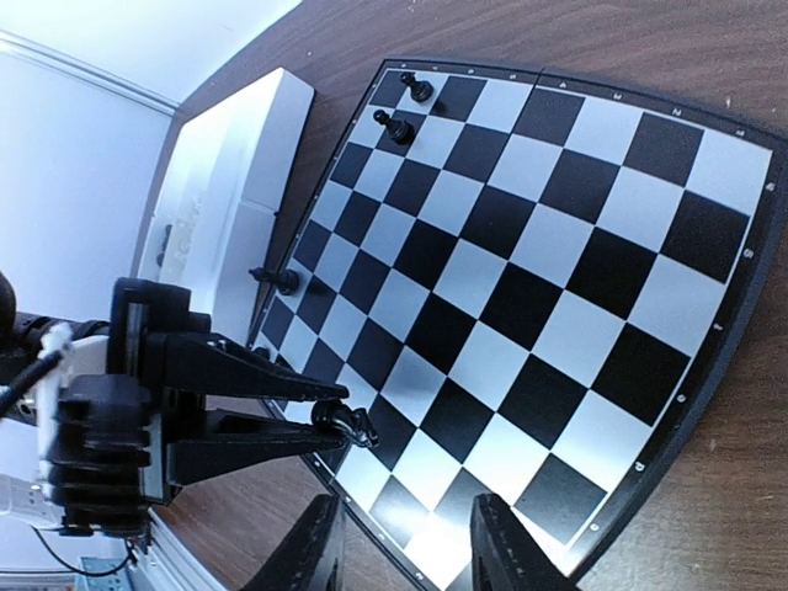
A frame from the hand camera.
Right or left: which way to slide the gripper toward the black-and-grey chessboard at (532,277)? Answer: right
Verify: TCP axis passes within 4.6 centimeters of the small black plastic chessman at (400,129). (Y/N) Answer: N
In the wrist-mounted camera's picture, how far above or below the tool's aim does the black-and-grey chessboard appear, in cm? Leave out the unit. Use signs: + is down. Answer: -1.9
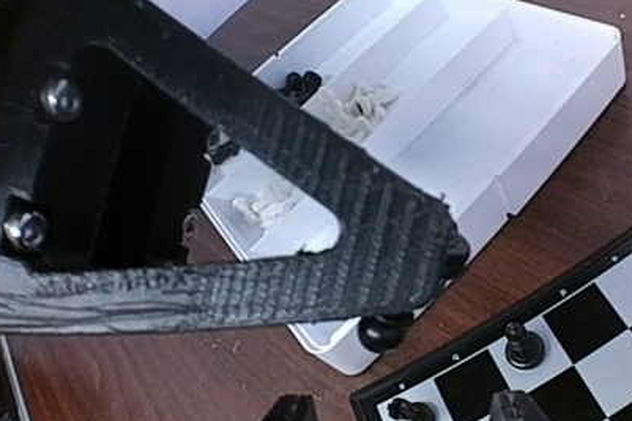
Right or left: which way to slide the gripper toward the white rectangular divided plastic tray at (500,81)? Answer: right
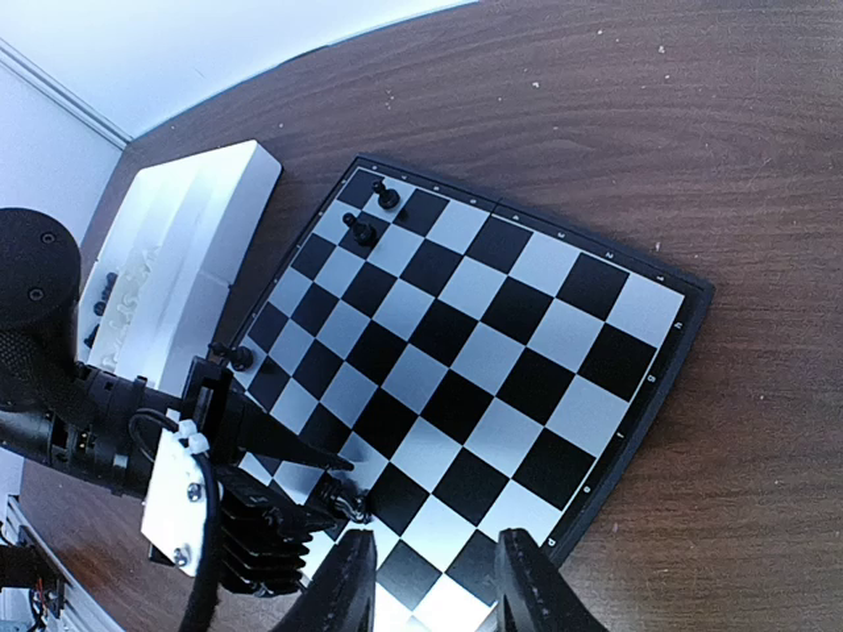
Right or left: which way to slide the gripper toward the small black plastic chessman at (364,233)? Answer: left
